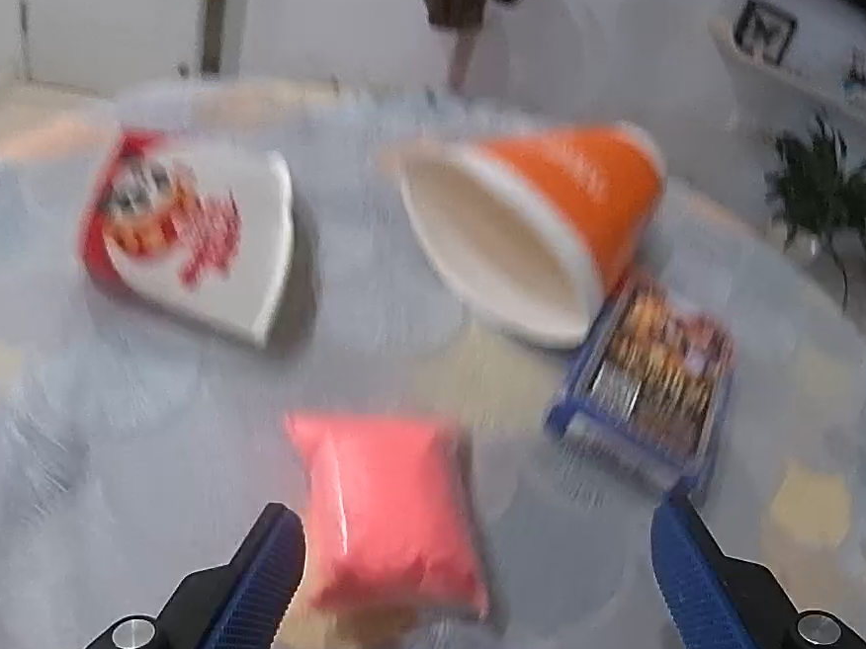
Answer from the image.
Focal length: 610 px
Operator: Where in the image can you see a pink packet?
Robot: [393, 512]
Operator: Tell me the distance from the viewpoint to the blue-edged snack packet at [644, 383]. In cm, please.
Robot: ~20.9 centimeters
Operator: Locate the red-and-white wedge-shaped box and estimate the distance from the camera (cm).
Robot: [194, 230], 17.3 centimeters
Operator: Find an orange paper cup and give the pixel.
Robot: [540, 215]
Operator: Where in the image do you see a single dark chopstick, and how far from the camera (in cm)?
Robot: I can't tell, because I don't see any single dark chopstick.
